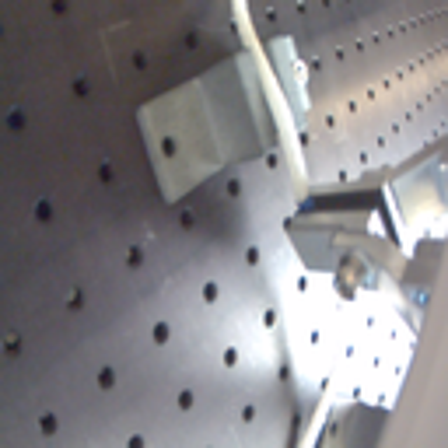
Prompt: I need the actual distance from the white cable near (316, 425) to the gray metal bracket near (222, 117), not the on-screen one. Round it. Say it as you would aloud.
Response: thirteen centimetres

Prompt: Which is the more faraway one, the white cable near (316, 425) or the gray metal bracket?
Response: the white cable

